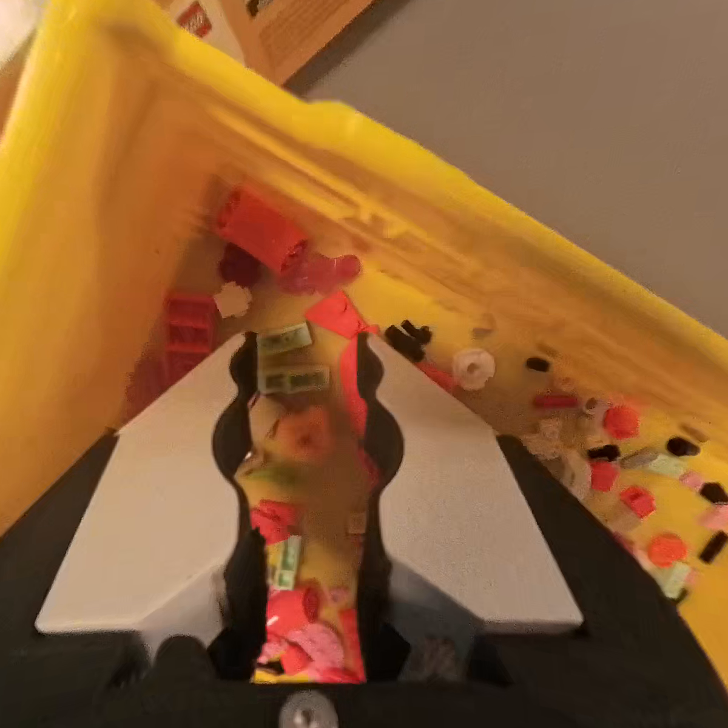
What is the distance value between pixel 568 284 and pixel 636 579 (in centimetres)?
4.4

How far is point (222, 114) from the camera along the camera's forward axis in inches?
3.08

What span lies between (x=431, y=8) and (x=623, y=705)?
0.569 ft

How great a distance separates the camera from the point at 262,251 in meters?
0.148

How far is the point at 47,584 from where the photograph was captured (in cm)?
6.1

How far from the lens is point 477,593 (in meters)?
0.067

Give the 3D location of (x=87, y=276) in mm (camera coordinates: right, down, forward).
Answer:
(-52, -16, 87)

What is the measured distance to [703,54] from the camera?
17.3cm

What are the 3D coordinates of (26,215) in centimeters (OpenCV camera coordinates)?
(-4.5, -2.0, 6.1)

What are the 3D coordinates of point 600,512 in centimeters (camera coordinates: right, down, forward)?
(9.8, 6.4, 21.7)

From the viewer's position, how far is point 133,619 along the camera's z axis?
0.058 m

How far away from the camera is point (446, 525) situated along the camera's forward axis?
77mm

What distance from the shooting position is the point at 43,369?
8.8 centimetres

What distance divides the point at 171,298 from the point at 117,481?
89 mm

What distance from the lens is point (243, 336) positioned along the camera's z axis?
0.126 metres
